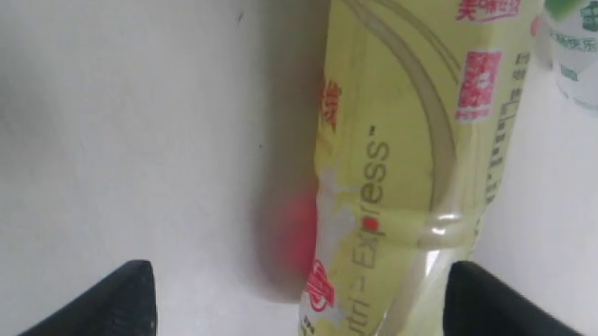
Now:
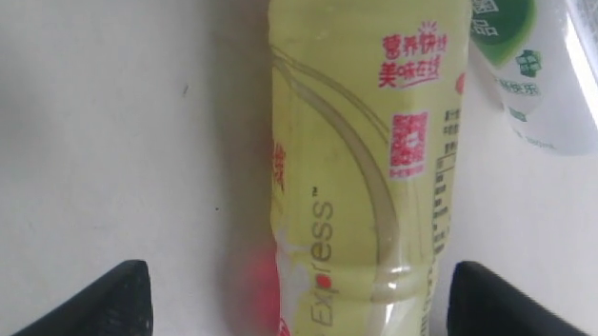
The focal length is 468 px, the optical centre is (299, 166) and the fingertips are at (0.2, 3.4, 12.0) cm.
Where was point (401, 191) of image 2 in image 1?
[464, 135]
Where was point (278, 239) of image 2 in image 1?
[323, 179]
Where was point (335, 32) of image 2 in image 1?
out of view
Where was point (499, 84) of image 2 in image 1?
[555, 39]
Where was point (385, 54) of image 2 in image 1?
out of view
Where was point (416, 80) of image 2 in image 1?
[496, 15]
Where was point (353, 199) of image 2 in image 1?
[412, 141]
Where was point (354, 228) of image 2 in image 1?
[410, 171]
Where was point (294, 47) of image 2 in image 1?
out of view
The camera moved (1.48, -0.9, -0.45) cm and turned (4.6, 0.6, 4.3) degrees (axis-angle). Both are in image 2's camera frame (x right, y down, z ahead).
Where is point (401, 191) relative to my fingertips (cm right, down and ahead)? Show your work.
Same point in image 1: (464, 135)
Lens distortion: small
With the camera's turn undone = (464, 135) rotated by (-4.6, -0.6, -4.3) degrees = (457, 161)
Disparity in x = 457 − 401 = 56 px
Pixels from centre = 457 − 299 = 158 px
Depth = (focal length × move right − pixels from centre × move ahead) ÷ disparity = (468 × 1.48 − 158 × (-0.45)) ÷ 56 = (692.64 − (-71.1)) ÷ 56 = 763.74 ÷ 56 = 13.6 cm
Right of the camera = (x − centre x) × depth ÷ focal length = (401 − 299) × 13.6 ÷ 468 = 3.0 cm
Down from the camera = (y − centre y) × depth ÷ focal length = (191 − 166) × 13.6 ÷ 468 = 0.7 cm
From the fingertips = (right, down, depth) − fingertips = (3.0, 0.7, 13.6) − (0.2, 3.4, 12.0) = (2.8, -2.7, 1.6) cm
Between the fingers? no
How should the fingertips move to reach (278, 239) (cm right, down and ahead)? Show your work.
Same point in image 1: (323, 179)
Lens distortion: small
With the camera's turn undone = (323, 179) rotated by (-4.6, -0.6, -4.3) degrees = (321, 215)
Disparity in x = 321 − 278 = 43 px
Pixels from centre = 321 − 299 = 22 px
Depth = (focal length × move right − pixels from centre × move ahead) ÷ disparity = (468 × 1.48 − 22 × (-0.45)) ÷ 43 = (692.64 − (-9.9)) ÷ 43 = 702.54 ÷ 43 = 16.3 cm
Right of the camera = (x − centre x) × depth ÷ focal length = (278 − 299) × 16.3 ÷ 468 = -0.7 cm
Down from the camera = (y − centre y) × depth ÷ focal length = (239 − 166) × 16.3 ÷ 468 = 2.5 cm
From the fingertips = (right, down, depth) − fingertips = (-0.7, 2.5, 16.3) − (0.2, 3.4, 12.0) = (-0.9, -0.9, 4.3) cm
Between the fingers? no
